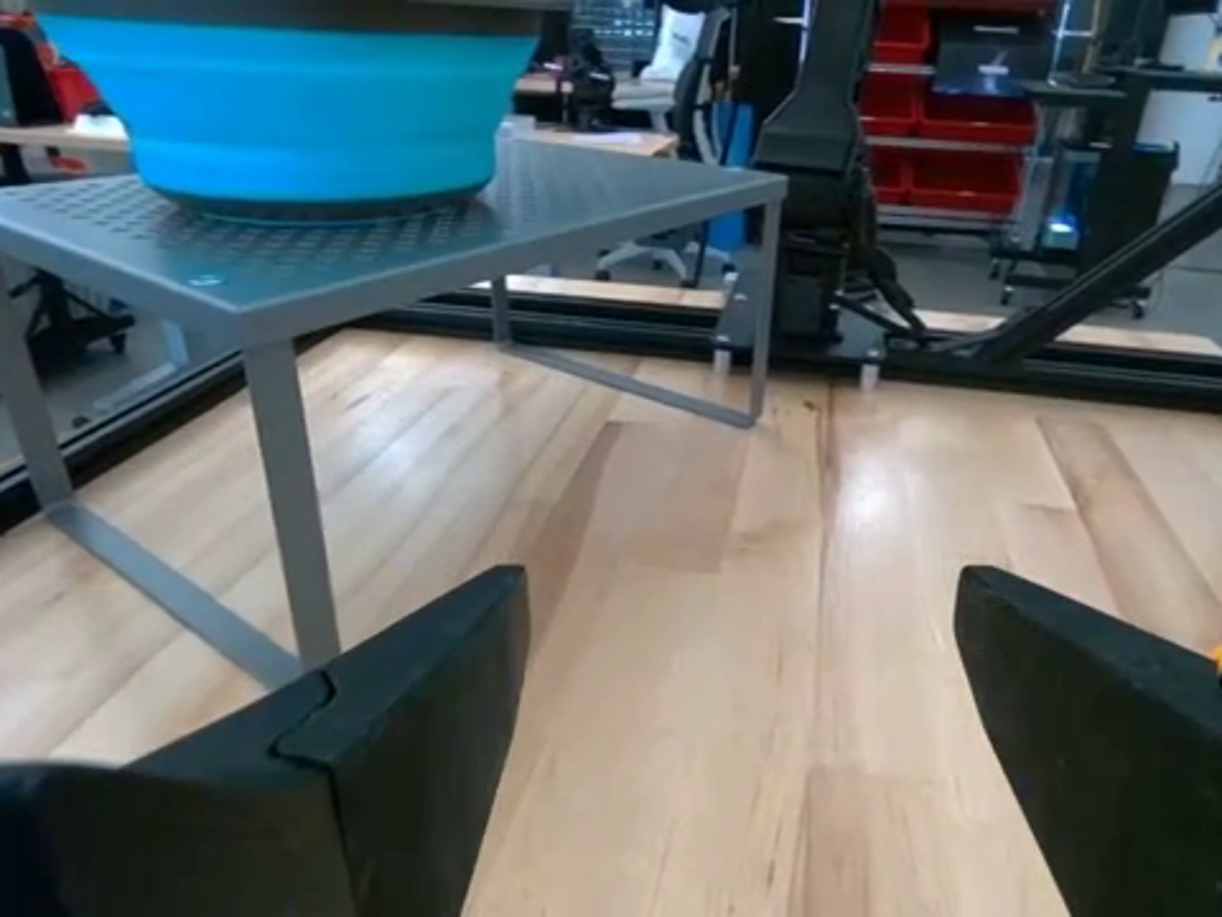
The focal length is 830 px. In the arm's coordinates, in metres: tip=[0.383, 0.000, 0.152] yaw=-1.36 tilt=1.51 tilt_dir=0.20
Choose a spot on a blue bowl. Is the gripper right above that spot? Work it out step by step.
Blue bowl: at (296, 123)
Where the gripper would land: below the image
Gap right in the image ≈ -0.140 m
Gap up in the image ≈ 0.206 m
Image right, in the arm's axes = (cos(yaw), sin(yaw)) = (cos(-1.36), sin(-1.36)) = (0.209, -0.978)
Image up, in the arm's axes = (-sin(yaw), cos(yaw)) = (0.978, 0.209)
Move = gap right × image right + gap up × image up = -0.140 × (0.209, -0.978) + 0.206 × (0.978, 0.209) = (0.172, 0.180) m
Goal = tip + move = (0.383, 0.000) + (0.172, 0.180) = (0.555, 0.180) m
Length of the move = √(0.172² + 0.180²) = 0.249 m
Lined up (within 0.02 m)? 0.249 ≥ 0.02, so no
